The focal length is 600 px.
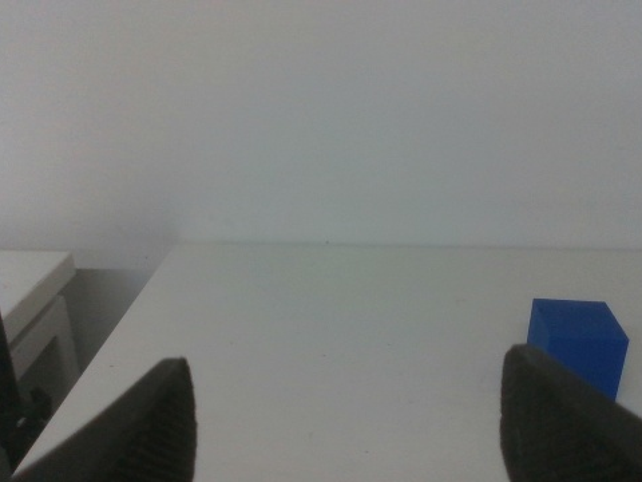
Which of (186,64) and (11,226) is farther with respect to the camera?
(11,226)

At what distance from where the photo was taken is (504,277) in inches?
23.25

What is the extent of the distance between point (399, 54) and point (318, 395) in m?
0.34

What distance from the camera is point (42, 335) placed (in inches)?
24.73

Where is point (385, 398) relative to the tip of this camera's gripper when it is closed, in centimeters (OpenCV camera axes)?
(3.8, 8.2, 30.7)

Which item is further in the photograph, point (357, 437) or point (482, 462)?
point (357, 437)

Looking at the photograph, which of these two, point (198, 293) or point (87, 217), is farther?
point (87, 217)

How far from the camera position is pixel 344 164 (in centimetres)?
63.4

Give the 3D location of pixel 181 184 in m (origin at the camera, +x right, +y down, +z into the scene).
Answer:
(-0.151, -0.062, 0.663)

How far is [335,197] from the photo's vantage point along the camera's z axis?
0.65 m

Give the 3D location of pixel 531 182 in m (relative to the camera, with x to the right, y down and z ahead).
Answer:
(0.218, -0.060, 0.621)

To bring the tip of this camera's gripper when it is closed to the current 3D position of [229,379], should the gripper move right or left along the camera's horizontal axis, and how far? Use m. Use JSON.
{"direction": "left", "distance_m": 0.076}

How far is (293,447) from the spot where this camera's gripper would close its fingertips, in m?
0.28

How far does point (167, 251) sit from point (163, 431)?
24.34 inches

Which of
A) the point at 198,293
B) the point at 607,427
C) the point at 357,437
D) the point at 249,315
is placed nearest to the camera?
the point at 607,427

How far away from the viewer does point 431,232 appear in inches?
25.75

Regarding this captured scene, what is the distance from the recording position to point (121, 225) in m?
0.69

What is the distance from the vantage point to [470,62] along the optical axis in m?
0.58

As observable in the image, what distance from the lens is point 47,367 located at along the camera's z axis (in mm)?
663

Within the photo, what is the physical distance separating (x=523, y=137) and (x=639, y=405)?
29.2cm

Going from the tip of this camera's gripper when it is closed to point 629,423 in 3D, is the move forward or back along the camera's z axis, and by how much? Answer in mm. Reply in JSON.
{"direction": "back", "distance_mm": 35}

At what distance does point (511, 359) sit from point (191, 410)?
0.06 meters

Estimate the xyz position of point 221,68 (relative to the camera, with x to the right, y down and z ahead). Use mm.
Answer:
(-99, -171, 607)

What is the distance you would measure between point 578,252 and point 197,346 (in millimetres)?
407

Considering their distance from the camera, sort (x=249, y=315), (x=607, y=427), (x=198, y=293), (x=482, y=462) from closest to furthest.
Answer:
(x=607, y=427) < (x=482, y=462) < (x=249, y=315) < (x=198, y=293)

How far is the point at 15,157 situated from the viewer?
66.9 centimetres

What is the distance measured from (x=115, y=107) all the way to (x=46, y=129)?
82 mm
